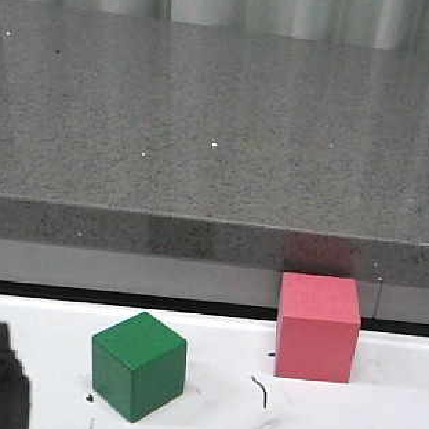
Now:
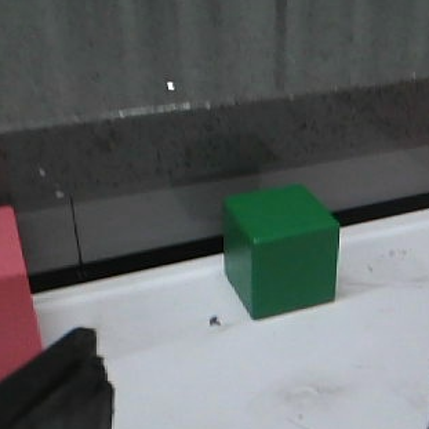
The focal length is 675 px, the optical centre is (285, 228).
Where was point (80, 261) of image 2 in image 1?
[374, 317]
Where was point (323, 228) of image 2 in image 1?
out of view
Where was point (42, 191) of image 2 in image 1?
[371, 273]
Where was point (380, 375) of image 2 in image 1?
out of view
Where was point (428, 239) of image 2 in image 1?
out of view
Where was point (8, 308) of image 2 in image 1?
[345, 339]
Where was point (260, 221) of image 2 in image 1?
out of view
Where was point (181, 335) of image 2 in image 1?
[427, 387]
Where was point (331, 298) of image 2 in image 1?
out of view
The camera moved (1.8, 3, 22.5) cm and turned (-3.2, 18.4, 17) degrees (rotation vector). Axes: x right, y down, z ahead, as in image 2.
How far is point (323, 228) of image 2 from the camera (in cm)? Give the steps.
In image 1: out of view, so can't triangulate
Depth ≈ 34.3 cm
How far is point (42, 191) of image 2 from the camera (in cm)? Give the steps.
In image 1: (371, 273)
Lens distortion: small
Without the rotation = (371, 273) rotated by (3.2, -18.4, -17) degrees = (159, 241)
Shift in x = 159 − 42 = 117 px
Pixels from centre = 159 − 285 = -126 px
Depth = (focal length × move right − pixels from centre × move ahead) ÷ shift = (675 × 1.8 − (-126) × 22.5) ÷ 117 = (1215 − (-2835)) ÷ 117 = 4050 ÷ 117 = 34.6 cm
